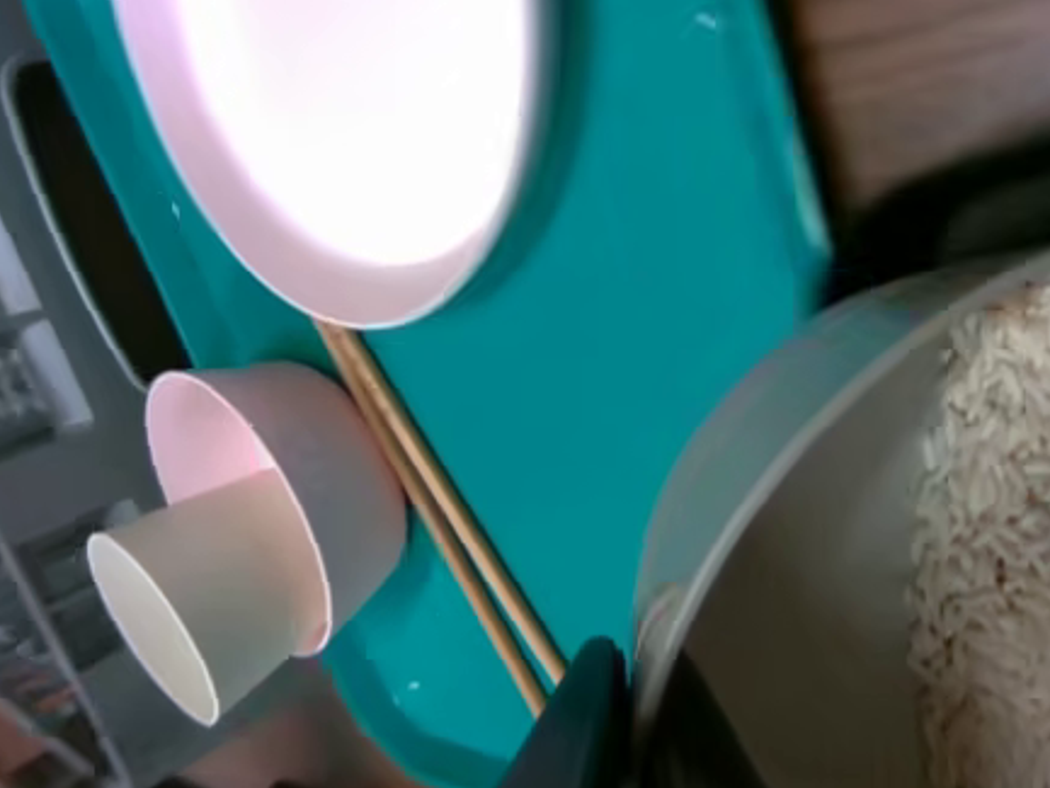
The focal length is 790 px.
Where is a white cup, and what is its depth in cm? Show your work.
Pixel: (204, 604)
Opposite edges: (180, 503), (252, 689)
Size in the image = √((252 - 180)² + (689 - 503)²) = 199 px
Real size ≈ 6.8 cm
Depth = focal length × real size / size in the image = 790 × 6.8 / 199 = 27.0 cm
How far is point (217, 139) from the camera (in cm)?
27.9
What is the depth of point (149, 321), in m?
0.36
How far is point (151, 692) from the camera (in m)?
0.35
